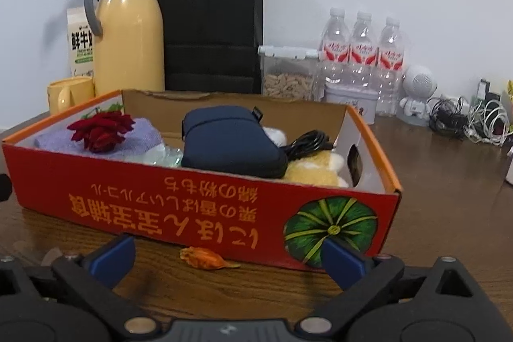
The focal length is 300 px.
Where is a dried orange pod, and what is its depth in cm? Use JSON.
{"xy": [198, 257], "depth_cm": 19.6}
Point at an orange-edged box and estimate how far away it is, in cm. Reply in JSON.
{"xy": [247, 218], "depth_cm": 18.4}
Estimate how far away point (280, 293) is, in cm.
17.8
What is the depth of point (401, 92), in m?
0.578
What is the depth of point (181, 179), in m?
0.181
